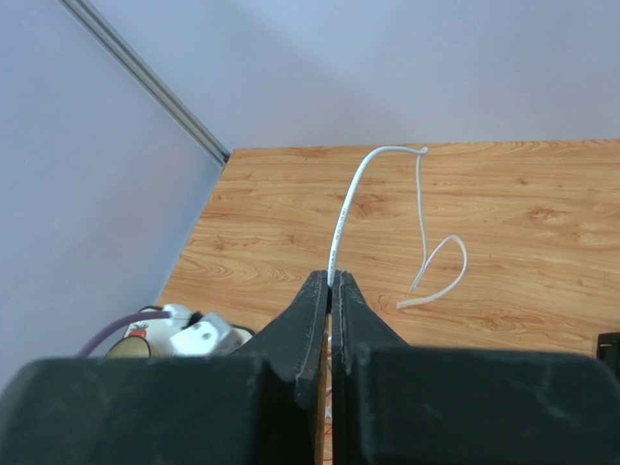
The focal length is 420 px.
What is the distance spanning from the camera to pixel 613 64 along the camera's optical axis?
0.540 meters

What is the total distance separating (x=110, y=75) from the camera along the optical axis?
34.17 inches

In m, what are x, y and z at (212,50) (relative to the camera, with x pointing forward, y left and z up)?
(0.797, 0.185, 0.346)

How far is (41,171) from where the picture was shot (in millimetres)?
784

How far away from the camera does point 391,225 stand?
761mm

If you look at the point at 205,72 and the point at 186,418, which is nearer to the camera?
the point at 186,418

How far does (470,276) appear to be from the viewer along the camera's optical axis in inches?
25.38

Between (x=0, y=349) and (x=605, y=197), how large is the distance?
1043 millimetres

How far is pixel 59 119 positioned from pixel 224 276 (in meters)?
0.433

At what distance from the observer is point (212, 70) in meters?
0.852

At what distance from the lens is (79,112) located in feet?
2.717

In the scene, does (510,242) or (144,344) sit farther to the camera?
(144,344)

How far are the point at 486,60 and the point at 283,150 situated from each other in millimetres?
524

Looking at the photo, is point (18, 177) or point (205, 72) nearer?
point (18, 177)

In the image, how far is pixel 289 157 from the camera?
987mm

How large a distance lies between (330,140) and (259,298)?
37.9 cm

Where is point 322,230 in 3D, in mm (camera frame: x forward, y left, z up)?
(829, -26, 3)
